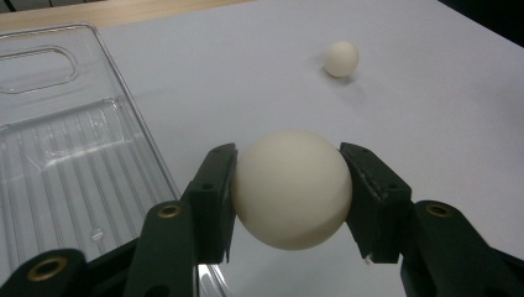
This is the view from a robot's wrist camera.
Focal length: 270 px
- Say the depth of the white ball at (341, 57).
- It's 29.2 cm away.
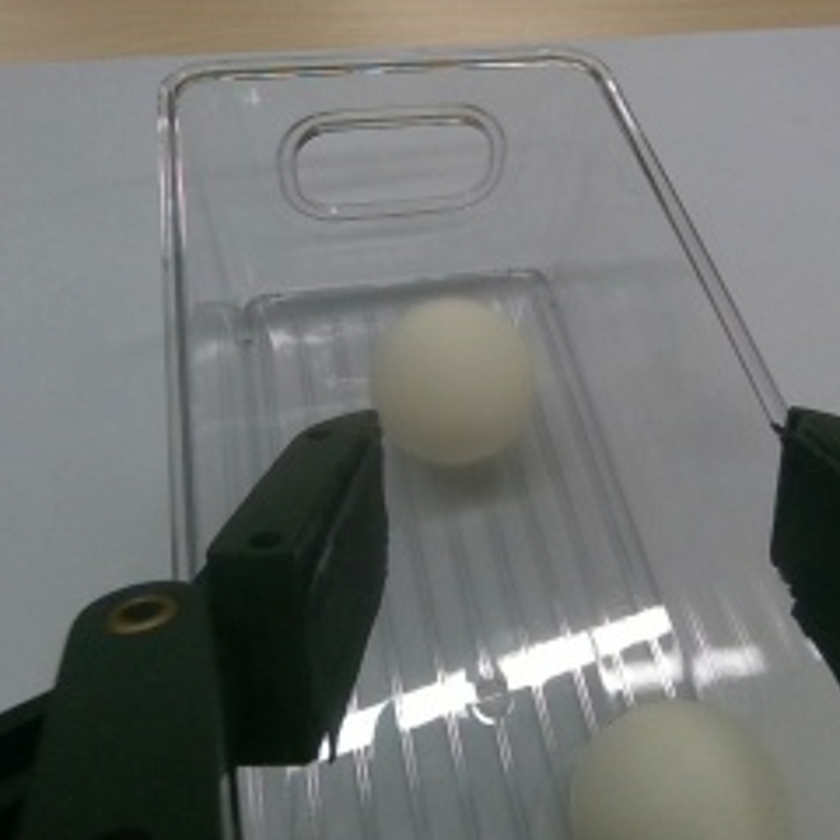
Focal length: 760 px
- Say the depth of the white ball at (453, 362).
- It's 17.5 cm away.
